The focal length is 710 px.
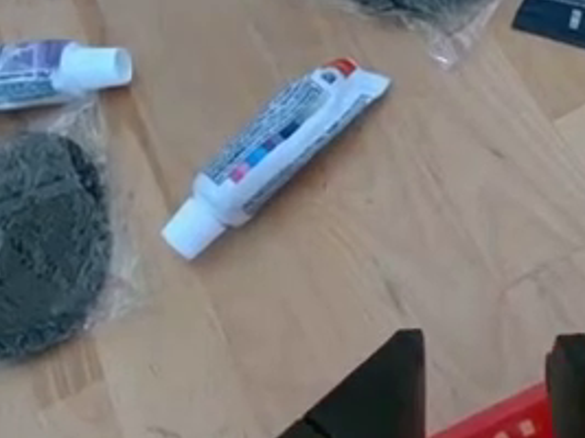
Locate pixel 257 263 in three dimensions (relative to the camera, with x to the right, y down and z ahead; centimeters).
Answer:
(-1.2, 1.7, 26.8)

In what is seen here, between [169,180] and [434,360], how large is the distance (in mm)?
129

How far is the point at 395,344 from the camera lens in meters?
0.097

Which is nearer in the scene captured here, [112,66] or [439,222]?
[439,222]

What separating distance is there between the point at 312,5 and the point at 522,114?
0.343 ft

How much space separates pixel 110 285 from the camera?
0.938ft

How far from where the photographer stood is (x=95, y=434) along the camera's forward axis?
0.265 meters

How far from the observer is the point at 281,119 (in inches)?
10.53

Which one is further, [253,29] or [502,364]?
[253,29]

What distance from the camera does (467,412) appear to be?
221 mm

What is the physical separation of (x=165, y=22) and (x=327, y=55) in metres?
0.080

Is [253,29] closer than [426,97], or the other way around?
[426,97]

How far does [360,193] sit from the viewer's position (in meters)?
0.264

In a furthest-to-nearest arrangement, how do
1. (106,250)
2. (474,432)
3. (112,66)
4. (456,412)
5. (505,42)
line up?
(112,66), (106,250), (505,42), (456,412), (474,432)

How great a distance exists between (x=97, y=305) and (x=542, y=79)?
0.188 metres

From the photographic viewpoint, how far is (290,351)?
9.88 inches

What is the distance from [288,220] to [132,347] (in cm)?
7.3

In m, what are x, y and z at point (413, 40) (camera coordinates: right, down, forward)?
(0.048, -0.071, 0.281)

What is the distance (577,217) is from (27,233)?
208 mm

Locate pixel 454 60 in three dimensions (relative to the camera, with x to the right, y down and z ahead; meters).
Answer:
(0.063, -0.062, 0.271)

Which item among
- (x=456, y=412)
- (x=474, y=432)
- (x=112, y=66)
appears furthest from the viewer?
(x=112, y=66)

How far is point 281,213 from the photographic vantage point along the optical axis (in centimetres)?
27.2

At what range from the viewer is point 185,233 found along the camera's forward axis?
10.38 inches
